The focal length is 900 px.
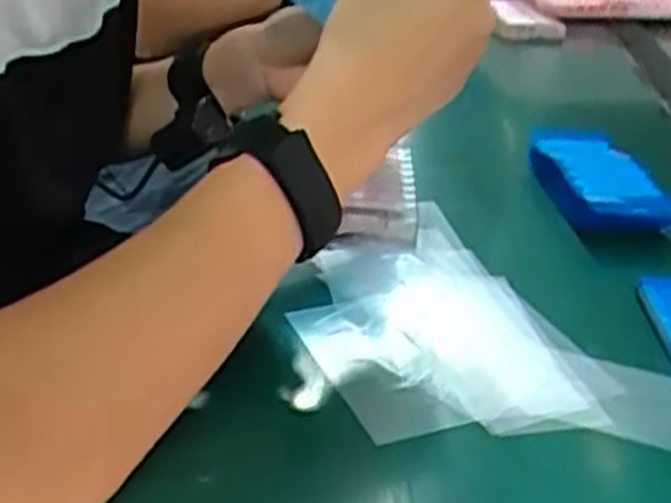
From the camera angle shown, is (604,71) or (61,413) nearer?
(61,413)

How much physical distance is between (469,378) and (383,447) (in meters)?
0.069

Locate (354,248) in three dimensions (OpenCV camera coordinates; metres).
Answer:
(0.011, -0.002, 0.533)

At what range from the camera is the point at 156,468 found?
1.148 feet

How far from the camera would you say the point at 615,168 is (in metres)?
0.627

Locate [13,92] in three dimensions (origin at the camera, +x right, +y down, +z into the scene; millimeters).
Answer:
(-163, -80, 451)

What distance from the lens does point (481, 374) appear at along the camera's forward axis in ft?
1.422

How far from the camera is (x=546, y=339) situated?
45.5cm

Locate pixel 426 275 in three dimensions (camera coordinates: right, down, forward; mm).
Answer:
(51, 13, 507)

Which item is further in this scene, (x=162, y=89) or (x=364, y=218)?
(x=162, y=89)

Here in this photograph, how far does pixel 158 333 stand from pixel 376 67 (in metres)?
0.151

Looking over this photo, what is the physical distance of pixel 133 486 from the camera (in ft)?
1.127

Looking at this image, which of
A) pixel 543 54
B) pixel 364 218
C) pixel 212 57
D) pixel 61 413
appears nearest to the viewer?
pixel 61 413

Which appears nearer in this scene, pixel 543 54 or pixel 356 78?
pixel 356 78

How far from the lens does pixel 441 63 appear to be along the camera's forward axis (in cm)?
43.8

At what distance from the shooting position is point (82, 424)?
0.324 meters

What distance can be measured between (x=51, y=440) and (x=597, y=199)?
37.8 centimetres

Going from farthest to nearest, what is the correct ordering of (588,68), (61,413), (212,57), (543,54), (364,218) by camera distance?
(588,68), (543,54), (212,57), (364,218), (61,413)

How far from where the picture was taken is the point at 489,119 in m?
1.073

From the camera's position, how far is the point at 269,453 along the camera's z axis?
1.213 ft

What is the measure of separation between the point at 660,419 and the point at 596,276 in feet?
0.648

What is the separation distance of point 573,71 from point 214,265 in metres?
0.888

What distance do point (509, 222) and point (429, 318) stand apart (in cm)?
78.5
